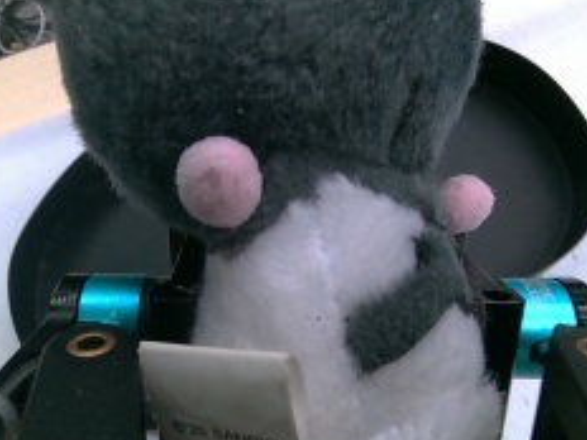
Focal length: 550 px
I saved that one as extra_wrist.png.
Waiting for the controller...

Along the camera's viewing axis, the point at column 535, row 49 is 354 millimeters out.
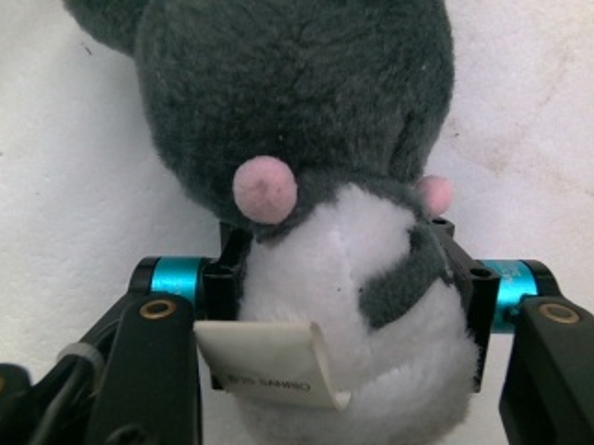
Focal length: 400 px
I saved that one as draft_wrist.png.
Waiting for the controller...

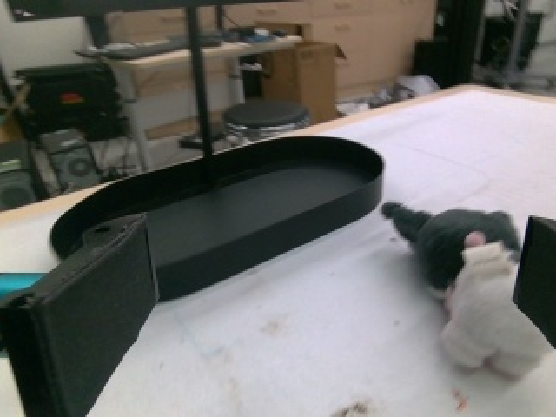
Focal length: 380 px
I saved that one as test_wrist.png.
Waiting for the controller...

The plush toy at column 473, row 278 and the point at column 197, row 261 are 166 millimeters apart.
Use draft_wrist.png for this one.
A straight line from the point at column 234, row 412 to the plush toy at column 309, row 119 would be 83 millimeters long.
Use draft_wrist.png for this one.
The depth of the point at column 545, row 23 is 114 millimeters.
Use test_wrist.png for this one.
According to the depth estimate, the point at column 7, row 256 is 319 millimeters from the camera.
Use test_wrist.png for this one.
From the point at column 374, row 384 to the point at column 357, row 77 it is 2689 millimeters.
